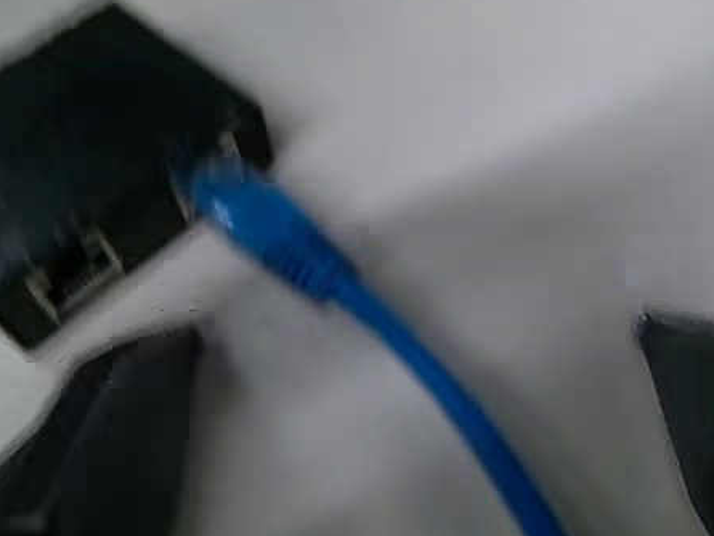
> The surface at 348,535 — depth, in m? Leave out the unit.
0.09
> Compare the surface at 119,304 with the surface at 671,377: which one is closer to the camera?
surface at 671,377
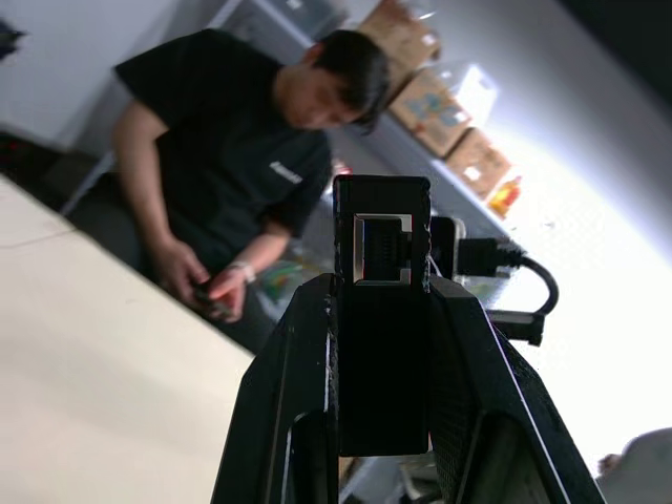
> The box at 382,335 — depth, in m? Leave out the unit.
0.09
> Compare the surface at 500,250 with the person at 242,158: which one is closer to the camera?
surface at 500,250
